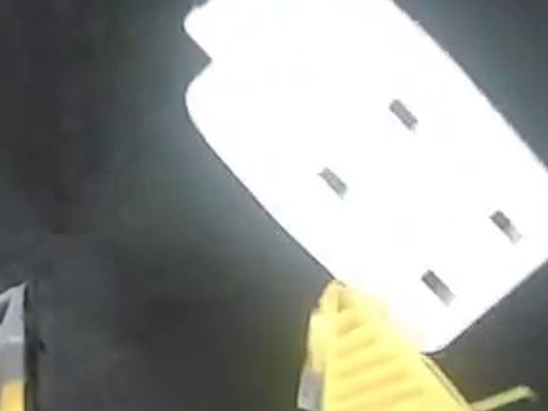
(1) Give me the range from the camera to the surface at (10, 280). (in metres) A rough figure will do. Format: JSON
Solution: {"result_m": 0.14}
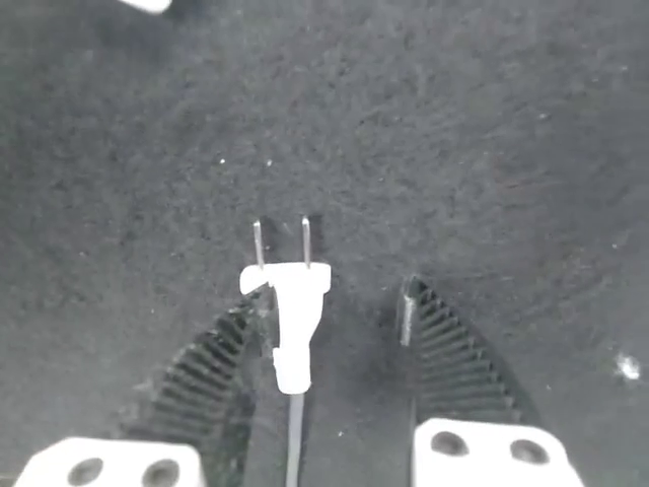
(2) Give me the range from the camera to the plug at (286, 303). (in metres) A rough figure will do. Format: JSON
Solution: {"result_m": 0.12}
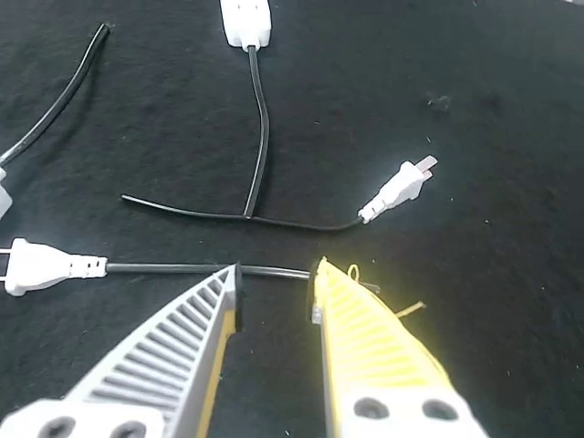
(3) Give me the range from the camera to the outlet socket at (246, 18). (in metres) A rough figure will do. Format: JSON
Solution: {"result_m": 0.28}
